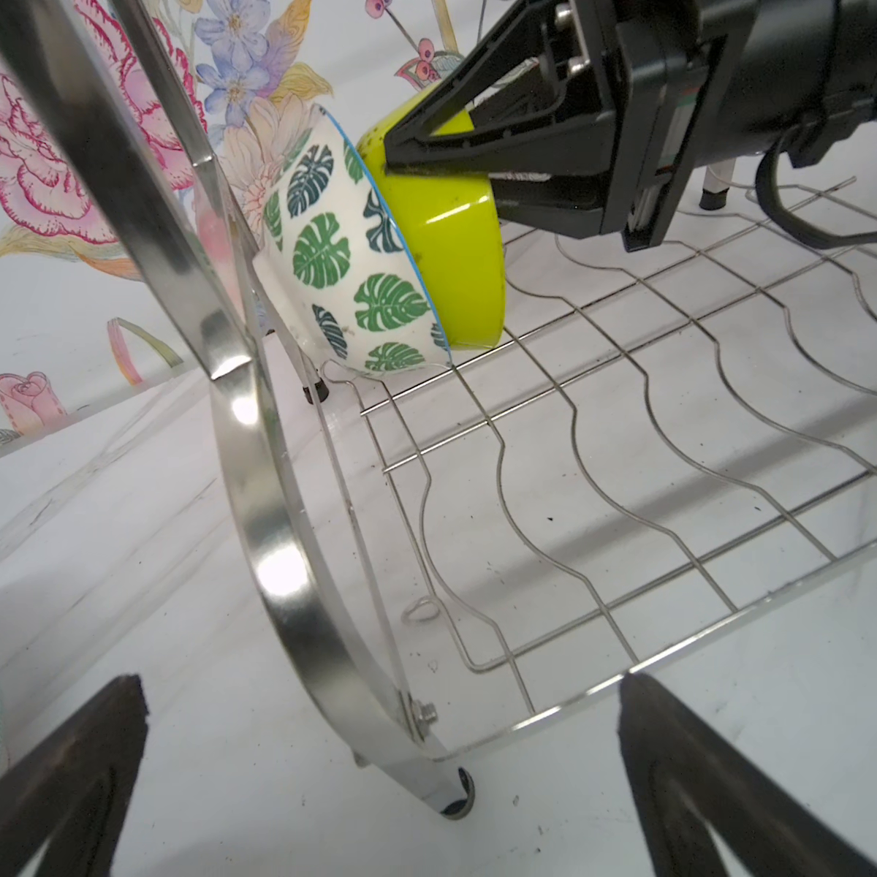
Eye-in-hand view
from the fingertips, is the leaf-print white bowl at (340, 280) under 2 inches away
=> No.
